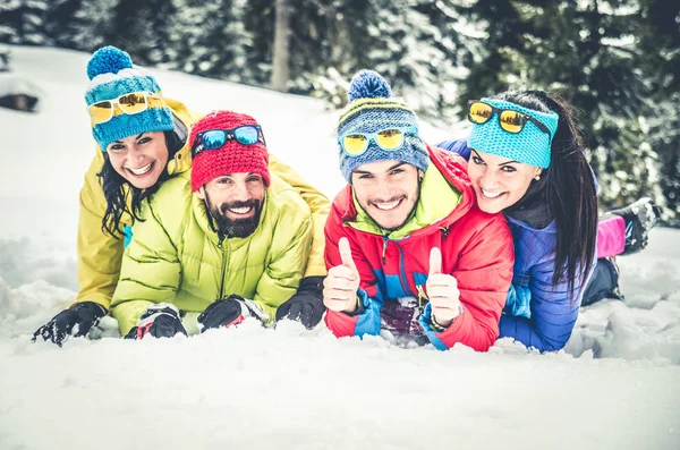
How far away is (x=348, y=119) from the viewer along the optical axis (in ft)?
8.45

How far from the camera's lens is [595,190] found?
8.73ft

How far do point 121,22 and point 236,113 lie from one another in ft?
59.8

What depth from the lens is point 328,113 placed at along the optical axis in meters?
10.0

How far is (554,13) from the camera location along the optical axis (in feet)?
25.5

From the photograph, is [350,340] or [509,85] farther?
[509,85]

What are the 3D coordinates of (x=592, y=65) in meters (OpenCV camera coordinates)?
(3.92, -2.48, 8.06)

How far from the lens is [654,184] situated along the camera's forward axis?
9.49 m

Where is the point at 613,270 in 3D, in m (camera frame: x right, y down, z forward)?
(2.00, 0.33, 3.79)

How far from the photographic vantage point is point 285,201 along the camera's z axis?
310 cm

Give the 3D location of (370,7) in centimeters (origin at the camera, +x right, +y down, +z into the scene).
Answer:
(72, -519, 1238)

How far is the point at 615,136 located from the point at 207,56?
1278 cm

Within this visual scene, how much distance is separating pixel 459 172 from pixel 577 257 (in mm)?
728

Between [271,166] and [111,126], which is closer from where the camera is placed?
[111,126]

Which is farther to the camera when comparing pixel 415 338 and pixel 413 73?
pixel 413 73

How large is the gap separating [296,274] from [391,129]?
108 centimetres

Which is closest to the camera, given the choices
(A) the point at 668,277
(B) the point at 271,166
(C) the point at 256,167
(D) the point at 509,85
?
(C) the point at 256,167

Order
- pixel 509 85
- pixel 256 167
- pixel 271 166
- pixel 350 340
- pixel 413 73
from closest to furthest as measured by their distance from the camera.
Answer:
pixel 350 340 < pixel 256 167 < pixel 271 166 < pixel 509 85 < pixel 413 73

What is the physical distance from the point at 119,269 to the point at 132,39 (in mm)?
18060

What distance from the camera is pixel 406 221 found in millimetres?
2498

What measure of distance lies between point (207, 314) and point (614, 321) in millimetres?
2313

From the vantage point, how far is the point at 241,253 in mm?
2984

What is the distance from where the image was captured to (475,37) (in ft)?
44.4
